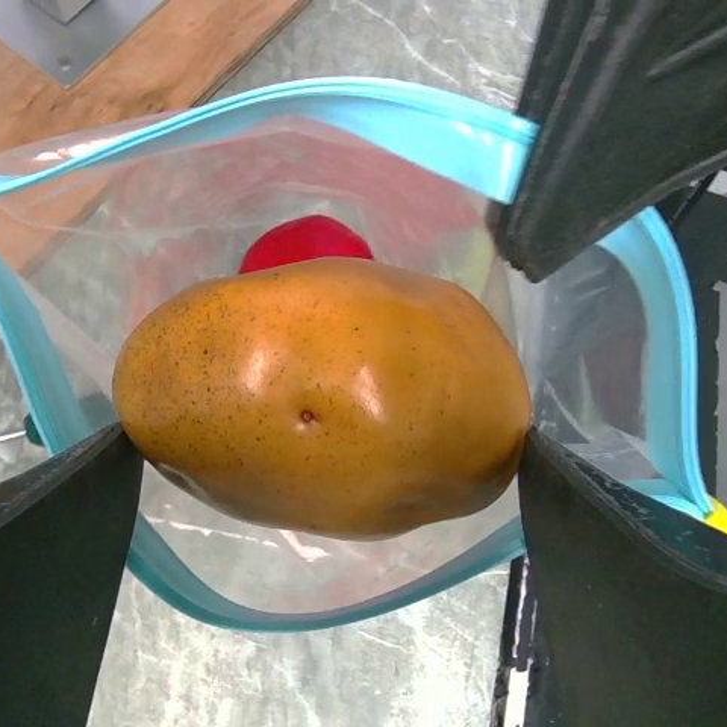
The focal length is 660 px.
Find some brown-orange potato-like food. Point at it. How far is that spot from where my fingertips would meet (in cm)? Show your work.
Where the fingertips would meet: at (333, 444), depth ≈ 14.9 cm
Brown-orange potato-like food: at (323, 402), depth ≈ 11.6 cm
Forward = object depth - fingertip depth = 11.6 - 14.9 = -3.3 cm
Right of the fingertips ≈ 0.0 cm
Down from the fingertips ≈ -1.1 cm
Total distance = √(forward² + right² + down²) = √((-3.3)² + 0.0² + (-1.1)²) = 3.5 cm
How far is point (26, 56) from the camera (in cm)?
38.8
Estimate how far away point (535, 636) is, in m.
0.36
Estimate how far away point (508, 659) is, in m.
0.36
